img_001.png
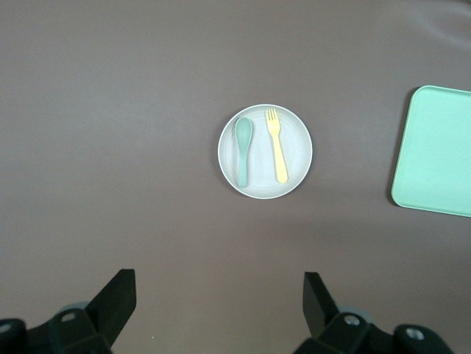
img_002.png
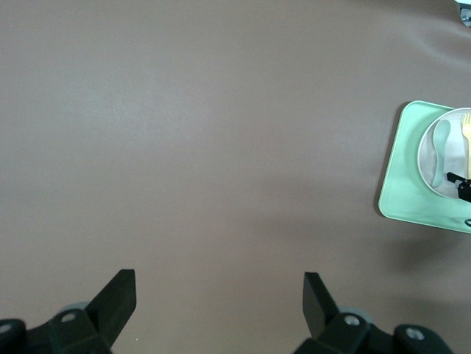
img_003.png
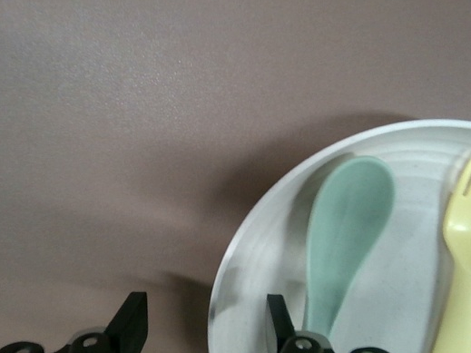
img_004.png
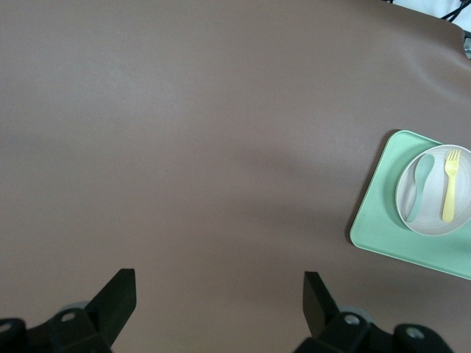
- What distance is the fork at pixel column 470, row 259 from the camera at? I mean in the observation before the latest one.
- Around 178 millimeters
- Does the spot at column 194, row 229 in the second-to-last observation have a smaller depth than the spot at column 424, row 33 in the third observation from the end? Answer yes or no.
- Yes
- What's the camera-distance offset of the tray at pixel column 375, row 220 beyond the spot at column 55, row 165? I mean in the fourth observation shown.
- Around 84 millimeters
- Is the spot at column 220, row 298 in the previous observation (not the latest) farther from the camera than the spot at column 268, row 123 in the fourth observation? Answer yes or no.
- No
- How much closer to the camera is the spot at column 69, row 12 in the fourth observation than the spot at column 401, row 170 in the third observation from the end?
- 154 millimeters
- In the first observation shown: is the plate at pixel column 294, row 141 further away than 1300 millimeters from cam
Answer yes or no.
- No
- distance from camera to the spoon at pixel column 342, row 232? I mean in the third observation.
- Around 172 millimeters
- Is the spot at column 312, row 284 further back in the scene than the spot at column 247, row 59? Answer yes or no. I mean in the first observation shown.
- No
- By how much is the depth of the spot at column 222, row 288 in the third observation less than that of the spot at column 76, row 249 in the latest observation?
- 399 millimeters
